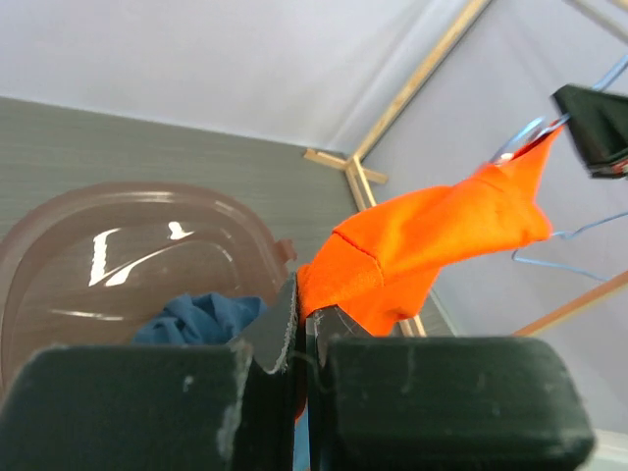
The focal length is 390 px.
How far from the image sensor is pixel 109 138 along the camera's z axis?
26.97 inches

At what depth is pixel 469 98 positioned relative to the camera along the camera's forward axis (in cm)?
92.1

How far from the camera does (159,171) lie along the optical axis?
2.291 feet

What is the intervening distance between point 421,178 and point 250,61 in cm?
52.7

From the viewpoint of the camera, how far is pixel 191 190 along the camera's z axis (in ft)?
1.860

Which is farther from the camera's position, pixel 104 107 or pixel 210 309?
pixel 104 107

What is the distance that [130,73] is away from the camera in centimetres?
68.1

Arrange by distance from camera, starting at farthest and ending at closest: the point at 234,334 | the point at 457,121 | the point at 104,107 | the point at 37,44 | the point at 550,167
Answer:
the point at 457,121 > the point at 550,167 > the point at 104,107 > the point at 37,44 > the point at 234,334

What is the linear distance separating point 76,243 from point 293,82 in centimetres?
57.1

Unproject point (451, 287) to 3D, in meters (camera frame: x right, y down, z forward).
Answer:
(0.347, 0.128, 0.974)

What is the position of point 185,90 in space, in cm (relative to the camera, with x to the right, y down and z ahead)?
(-25.4, -28.9, 75.5)

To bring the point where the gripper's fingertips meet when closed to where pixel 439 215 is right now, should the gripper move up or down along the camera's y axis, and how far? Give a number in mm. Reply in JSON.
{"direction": "up", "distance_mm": 27}

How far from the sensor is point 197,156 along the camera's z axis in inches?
30.61

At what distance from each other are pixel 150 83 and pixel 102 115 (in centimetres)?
10.7

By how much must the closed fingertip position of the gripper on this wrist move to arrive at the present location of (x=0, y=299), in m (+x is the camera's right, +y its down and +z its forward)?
(-0.331, 0.048, 0.256)

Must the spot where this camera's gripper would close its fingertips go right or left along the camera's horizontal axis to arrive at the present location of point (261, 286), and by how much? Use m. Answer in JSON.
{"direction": "left", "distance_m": 0.074}

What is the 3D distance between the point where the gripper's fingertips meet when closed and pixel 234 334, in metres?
0.260

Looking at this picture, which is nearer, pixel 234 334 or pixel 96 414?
pixel 96 414

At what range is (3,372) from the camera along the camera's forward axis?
1.296 ft

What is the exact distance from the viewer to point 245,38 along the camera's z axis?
2.362 feet

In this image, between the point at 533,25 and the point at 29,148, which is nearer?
the point at 29,148

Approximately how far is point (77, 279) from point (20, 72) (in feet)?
1.266

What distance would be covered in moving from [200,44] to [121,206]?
1.188 feet

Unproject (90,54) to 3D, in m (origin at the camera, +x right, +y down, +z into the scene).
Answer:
(-0.371, -0.303, 0.630)

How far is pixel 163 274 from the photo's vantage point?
0.549m

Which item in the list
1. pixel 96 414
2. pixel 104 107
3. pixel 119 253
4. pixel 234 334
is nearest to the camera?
pixel 96 414

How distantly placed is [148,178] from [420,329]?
574 millimetres
